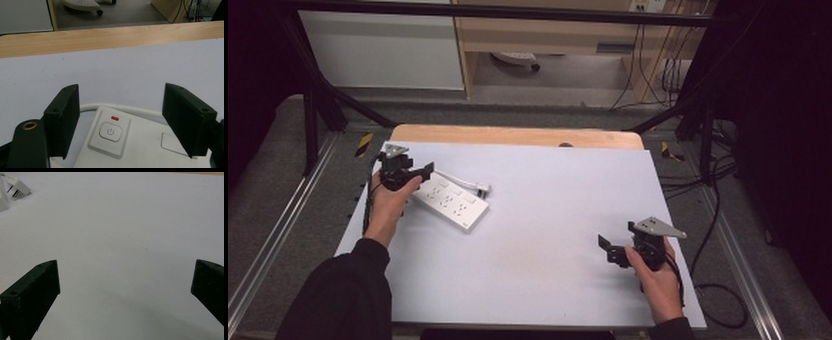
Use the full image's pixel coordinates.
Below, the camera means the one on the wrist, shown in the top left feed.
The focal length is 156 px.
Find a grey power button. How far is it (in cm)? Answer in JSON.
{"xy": [109, 131], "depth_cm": 13.2}
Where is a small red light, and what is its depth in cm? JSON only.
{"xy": [115, 118], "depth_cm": 14.1}
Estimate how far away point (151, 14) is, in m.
1.77
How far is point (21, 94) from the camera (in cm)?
18.2
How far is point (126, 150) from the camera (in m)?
0.12
